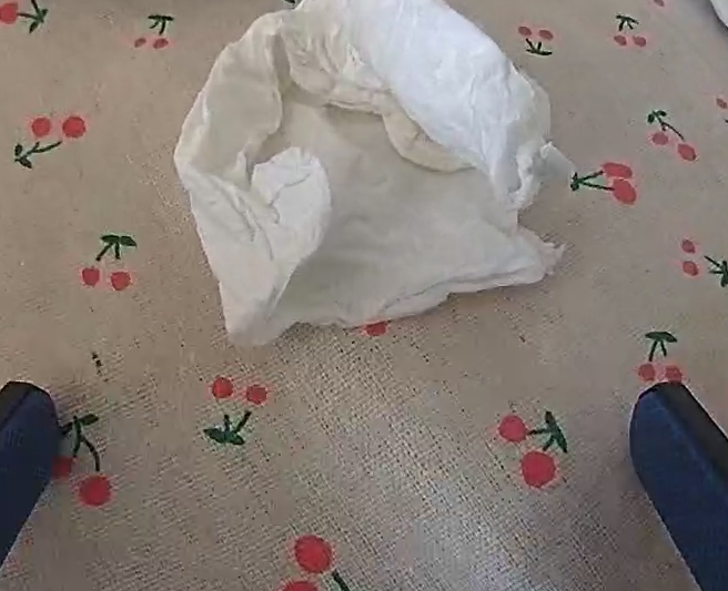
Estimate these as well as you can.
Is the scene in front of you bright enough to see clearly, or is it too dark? Bright enough to see clearly.
Pixel column 620, row 28: how much farther than pixel column 162, row 273? Use centimeters. My estimate is 5.0 cm.
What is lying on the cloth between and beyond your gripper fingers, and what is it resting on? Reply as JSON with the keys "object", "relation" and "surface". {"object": "crumpled white tissue", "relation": "on", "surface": "beige cloth with a cherry pattern"}
Which of these is closer to the viewer: pixel column 693, row 209 or pixel column 411, row 275? Pixel column 411, row 275 is closer to the camera.
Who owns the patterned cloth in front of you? Can't tell from the photo.
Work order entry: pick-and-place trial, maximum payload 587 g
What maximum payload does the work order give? 587 g
